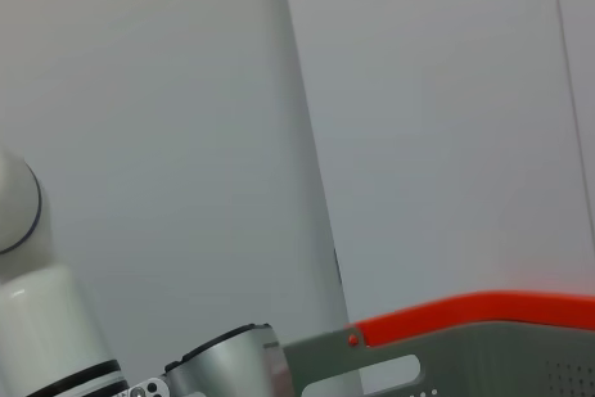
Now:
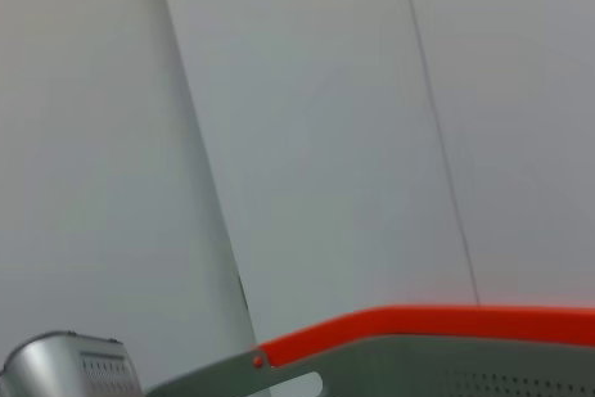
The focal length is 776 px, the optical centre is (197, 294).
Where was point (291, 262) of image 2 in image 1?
[392, 237]
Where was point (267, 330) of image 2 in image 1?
[361, 306]
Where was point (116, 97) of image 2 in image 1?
[220, 56]
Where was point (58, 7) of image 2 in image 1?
out of view
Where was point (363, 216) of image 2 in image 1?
[477, 193]
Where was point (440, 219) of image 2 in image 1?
[566, 200]
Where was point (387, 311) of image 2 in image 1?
[497, 296]
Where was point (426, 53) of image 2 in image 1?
[565, 18]
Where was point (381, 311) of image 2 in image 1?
[490, 295]
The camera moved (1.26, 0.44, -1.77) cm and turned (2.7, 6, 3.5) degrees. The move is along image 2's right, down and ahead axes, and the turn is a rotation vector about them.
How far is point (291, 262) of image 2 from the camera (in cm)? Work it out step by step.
Match in image 1: (392, 237)
Lens distortion: small
Without the rotation = (392, 237) rotated by (-2.7, -6, -3.5) degrees = (305, 265)
Parallax in x = 305 − 291 = 14 px
Pixels from centre = 305 − 197 = 108 px
Depth = (focal length × move right − pixels from centre × move ahead) / parallax = (776 × 1.26 − 108 × (-1.77)) / 14 = (977.76 − (-191.16)) / 14 = 1168.92 / 14 = 83.5 cm
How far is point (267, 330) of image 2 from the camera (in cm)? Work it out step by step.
Match in image 1: (361, 306)
Lens distortion: small
Without the rotation = (361, 306) rotated by (-2.7, -6, -3.5) degrees = (279, 335)
Parallax in x = 279 − 267 = 12 px
Pixels from centre = 279 − 197 = 82 px
Depth = (focal length × move right − pixels from centre × move ahead) / parallax = (776 × 1.26 − 82 × (-1.77)) / 12 = (977.76 − (-145.14)) / 12 = 1122.9 / 12 = 93.6 cm
